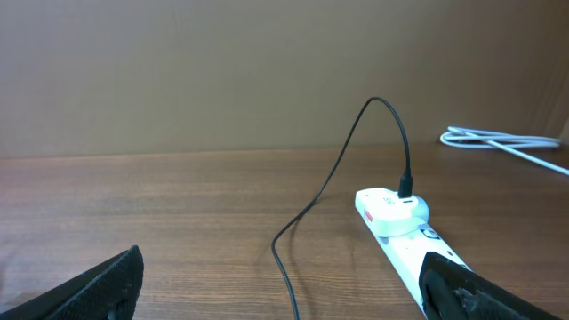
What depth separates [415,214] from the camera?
31.7 cm

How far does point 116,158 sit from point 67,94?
162 millimetres

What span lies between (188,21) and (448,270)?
57.0 centimetres

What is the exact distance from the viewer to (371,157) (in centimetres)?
56.4

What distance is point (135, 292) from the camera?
9.2 centimetres

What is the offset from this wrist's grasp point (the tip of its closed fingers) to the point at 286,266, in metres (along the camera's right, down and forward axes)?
(0.006, 0.088, 0.236)

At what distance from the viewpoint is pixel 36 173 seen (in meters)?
0.589

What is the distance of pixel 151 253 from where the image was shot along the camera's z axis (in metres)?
0.361

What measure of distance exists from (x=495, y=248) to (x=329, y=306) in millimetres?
214

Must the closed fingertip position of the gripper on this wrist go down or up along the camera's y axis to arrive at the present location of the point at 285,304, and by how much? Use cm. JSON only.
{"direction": "down", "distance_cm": 11.0}

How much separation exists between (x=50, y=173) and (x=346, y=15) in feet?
2.163

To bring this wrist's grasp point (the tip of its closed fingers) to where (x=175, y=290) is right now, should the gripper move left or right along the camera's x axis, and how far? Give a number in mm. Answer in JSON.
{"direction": "left", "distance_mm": 114}

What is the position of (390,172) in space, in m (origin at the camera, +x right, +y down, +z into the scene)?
(0.192, 0.023, 0.509)

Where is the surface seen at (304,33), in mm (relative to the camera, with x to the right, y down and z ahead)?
(42, -230, 526)

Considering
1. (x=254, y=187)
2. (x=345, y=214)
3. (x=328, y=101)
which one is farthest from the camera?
(x=328, y=101)

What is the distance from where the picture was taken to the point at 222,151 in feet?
2.082

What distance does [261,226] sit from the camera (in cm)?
39.8

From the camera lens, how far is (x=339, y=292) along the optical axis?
295 mm

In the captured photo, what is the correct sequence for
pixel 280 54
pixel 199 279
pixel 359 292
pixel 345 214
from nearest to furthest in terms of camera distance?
pixel 359 292
pixel 199 279
pixel 345 214
pixel 280 54

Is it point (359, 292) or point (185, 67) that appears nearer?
point (359, 292)

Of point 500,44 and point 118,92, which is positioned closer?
point 500,44

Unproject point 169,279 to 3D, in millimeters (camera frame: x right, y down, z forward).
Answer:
(-126, 135, 322)

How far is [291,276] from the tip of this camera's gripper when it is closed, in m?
0.242

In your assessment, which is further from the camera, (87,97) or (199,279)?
(87,97)

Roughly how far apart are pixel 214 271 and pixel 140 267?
0.835 feet

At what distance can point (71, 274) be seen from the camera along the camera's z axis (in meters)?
0.339

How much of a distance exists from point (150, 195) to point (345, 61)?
0.427 m
